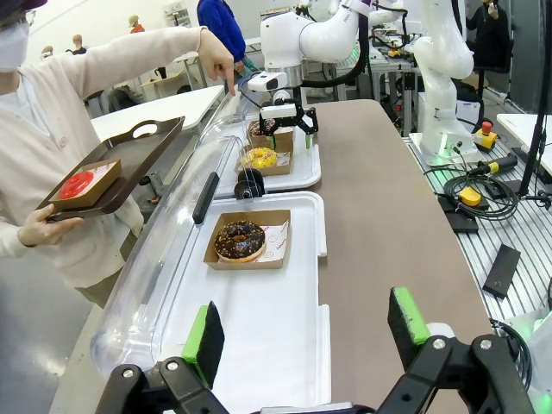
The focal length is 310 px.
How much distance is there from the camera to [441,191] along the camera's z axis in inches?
32.76

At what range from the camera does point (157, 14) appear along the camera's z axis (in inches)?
144.14

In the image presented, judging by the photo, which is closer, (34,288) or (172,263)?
(172,263)

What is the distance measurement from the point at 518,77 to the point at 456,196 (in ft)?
10.661

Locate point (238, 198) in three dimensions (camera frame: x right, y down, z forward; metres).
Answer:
(-0.077, -0.027, 0.650)

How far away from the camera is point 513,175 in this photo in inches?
31.80

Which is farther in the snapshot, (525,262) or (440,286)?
(525,262)

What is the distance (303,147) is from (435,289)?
1.712ft

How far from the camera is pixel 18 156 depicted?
455 millimetres

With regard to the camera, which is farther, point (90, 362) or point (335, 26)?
point (90, 362)

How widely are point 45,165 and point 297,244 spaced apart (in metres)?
0.537

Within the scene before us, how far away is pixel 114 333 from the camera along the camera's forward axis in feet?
0.898

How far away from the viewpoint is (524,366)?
1.211 feet

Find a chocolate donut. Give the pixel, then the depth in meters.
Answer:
(241, 241), 0.554 meters

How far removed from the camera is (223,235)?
565mm

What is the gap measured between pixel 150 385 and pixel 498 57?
2.965 m

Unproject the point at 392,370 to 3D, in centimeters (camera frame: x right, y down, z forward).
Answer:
(15.3, 20.8, 35.3)

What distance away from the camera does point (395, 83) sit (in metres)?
2.585
